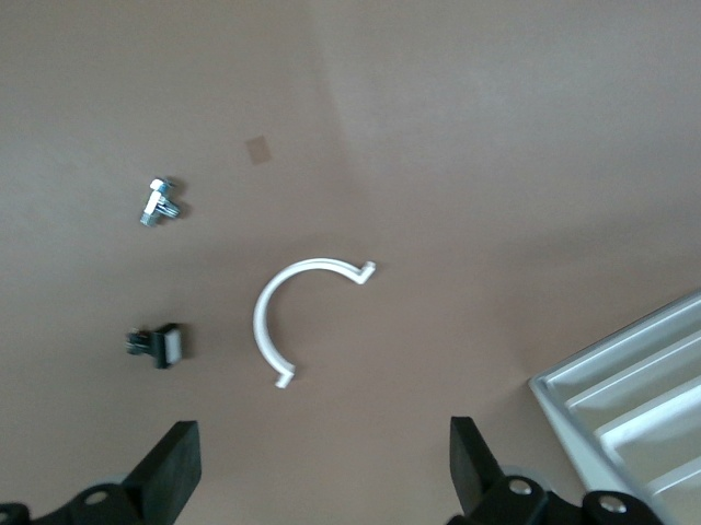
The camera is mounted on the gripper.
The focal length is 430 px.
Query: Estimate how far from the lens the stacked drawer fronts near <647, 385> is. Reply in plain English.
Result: Measured from the camera, the stacked drawer fronts near <647, 385> is 48.7 cm away.
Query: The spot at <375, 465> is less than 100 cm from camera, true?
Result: Yes.
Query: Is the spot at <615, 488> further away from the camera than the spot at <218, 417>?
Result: No.
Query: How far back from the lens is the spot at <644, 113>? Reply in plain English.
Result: The estimated depth of the spot at <644, 113> from the camera is 50.9 cm.
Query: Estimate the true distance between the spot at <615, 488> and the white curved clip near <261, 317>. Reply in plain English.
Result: The segment joining the spot at <615, 488> and the white curved clip near <261, 317> has a length of 42.7 cm.
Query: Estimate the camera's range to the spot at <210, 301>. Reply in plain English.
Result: The spot at <210, 301> is at a depth of 53.8 cm.
